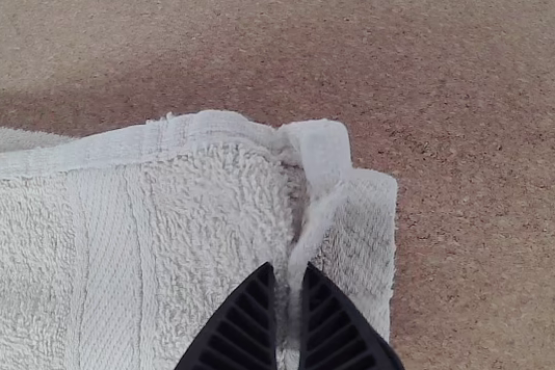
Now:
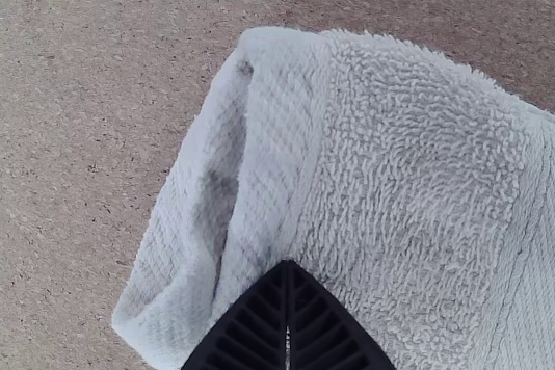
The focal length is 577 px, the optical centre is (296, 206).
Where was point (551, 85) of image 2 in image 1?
[181, 10]
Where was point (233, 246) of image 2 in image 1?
out of view
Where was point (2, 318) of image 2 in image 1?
out of view
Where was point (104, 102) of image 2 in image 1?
out of view
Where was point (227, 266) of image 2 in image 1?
out of view
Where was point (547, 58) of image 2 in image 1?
out of view
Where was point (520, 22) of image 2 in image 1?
out of view
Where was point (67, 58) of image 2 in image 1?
out of view
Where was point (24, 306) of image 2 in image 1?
out of view
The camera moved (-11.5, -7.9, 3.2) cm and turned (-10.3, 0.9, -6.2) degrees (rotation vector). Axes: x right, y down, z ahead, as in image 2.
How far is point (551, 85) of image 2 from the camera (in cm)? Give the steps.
In image 1: (181, 10)
Lens distortion: too large to triangulate
Estimated depth ≈ 15.7 cm
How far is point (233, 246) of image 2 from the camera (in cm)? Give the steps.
In image 1: out of view, so can't triangulate
Estimated depth ≈ 13.9 cm
